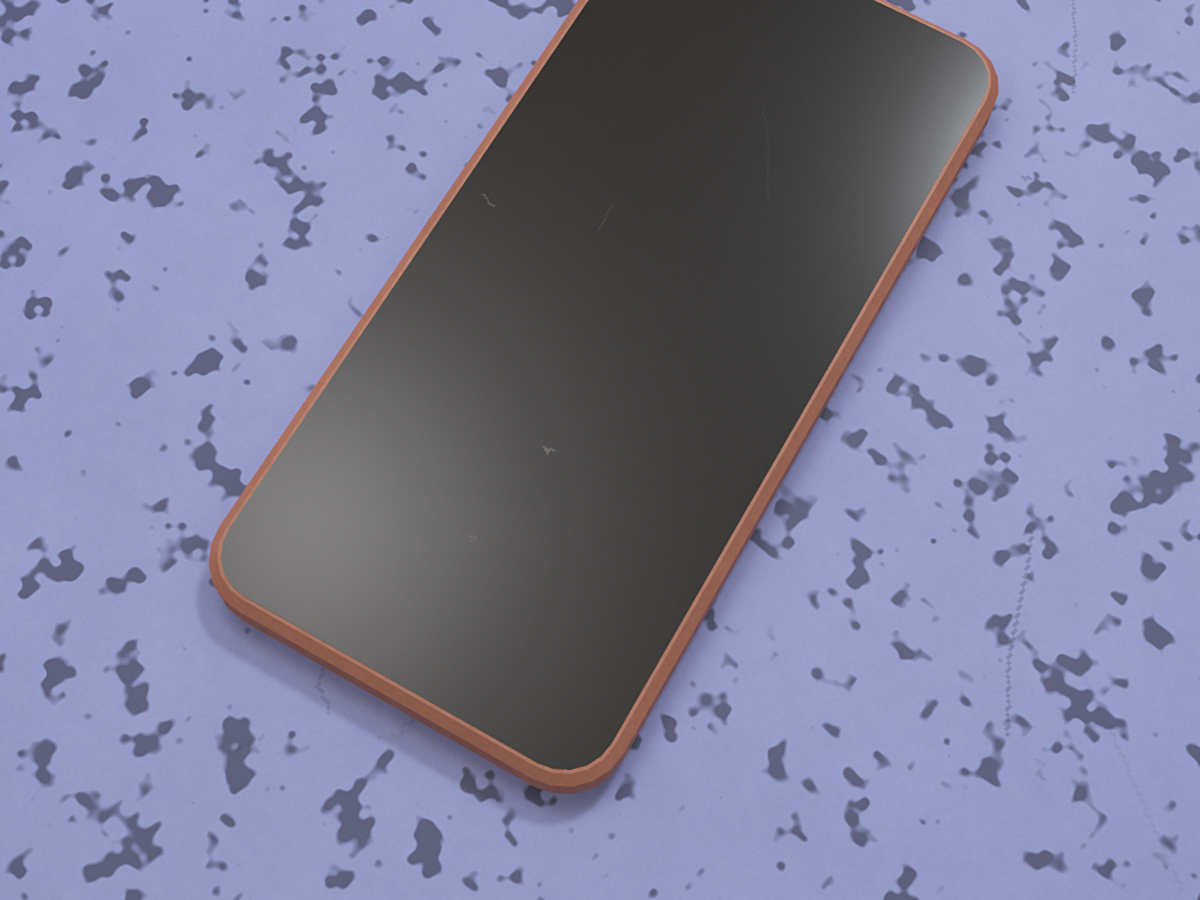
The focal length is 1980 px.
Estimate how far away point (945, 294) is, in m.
0.32
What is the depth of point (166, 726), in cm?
28.8
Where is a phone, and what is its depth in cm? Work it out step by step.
Position in the image: (602, 366)
Edge pixels: (424, 226), (803, 444)
Size in pixels = √((803 - 424)² + (444 - 226)²) = 437 px
True size ≈ 6.8 cm
Distance = focal length × true size / size in pixels = 1980 × 6.8 / 437 = 30.8 cm
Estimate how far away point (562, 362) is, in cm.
30.1
